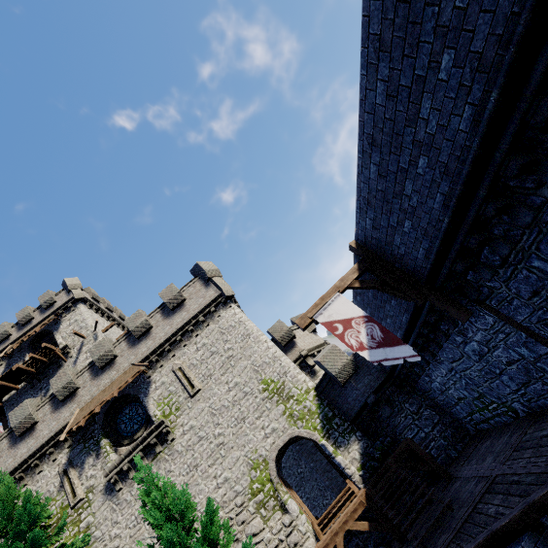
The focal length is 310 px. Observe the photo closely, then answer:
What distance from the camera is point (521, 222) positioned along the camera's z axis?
6002 mm

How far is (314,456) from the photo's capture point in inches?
903

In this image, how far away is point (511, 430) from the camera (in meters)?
10.6

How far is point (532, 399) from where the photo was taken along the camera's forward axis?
956 centimetres

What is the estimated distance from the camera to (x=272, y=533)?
1465 cm

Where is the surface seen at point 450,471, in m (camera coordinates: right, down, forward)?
(7.61, 8.56, 13.36)

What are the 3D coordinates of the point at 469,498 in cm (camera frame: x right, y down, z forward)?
(594, 684, 937)

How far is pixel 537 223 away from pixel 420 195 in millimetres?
2188

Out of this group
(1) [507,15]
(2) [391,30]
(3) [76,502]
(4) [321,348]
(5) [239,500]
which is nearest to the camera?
(1) [507,15]

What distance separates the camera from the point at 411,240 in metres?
8.22

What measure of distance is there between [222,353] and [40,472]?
12755mm

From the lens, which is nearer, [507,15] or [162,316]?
[507,15]

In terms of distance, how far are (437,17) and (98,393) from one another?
938 inches

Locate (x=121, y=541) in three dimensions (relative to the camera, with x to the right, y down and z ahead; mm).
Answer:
(-7867, 13866, 15833)

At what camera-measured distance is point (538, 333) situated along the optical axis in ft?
25.3

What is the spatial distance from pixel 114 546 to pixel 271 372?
1183cm

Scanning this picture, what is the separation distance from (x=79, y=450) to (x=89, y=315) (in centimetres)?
1634

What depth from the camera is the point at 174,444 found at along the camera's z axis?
17.9m

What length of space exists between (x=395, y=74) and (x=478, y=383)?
1083 centimetres

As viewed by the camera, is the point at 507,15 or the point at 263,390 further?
the point at 263,390

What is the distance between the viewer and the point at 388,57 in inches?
217

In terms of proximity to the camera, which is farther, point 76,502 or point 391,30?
point 76,502

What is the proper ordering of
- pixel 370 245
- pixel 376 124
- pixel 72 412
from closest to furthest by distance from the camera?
pixel 376 124 < pixel 370 245 < pixel 72 412
